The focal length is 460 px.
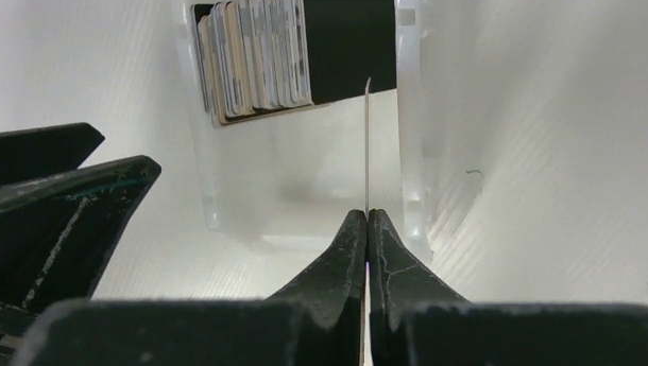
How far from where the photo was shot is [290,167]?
32.1cm

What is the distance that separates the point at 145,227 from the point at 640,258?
1.162 ft

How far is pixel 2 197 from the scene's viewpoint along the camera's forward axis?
0.601 ft

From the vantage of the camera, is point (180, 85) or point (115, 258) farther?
point (115, 258)

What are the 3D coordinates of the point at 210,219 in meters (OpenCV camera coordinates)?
(-0.083, 0.027, 0.354)

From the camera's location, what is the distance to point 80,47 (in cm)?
34.0

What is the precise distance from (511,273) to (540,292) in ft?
0.07

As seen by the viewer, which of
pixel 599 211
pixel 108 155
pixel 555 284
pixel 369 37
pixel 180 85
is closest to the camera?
pixel 369 37

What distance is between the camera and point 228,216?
13.66 inches

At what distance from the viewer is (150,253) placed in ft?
1.27

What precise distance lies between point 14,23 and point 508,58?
1.135 ft

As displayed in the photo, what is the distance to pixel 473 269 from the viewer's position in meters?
0.30

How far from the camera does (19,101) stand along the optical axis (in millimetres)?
373

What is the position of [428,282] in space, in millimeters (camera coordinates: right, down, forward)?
(20, 19, 86)

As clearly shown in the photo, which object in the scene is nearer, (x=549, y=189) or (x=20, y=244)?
(x=20, y=244)

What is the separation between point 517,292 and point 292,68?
0.21 metres

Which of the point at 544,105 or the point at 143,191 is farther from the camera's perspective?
the point at 544,105

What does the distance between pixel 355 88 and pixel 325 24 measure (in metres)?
0.03

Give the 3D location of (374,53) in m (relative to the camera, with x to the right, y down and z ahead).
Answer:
(0.025, -0.062, 0.218)

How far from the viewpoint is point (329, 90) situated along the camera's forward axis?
219mm

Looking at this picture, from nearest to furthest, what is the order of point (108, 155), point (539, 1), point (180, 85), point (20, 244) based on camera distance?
point (20, 244), point (539, 1), point (180, 85), point (108, 155)

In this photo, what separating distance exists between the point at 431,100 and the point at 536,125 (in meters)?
0.07

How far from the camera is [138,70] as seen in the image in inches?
13.07
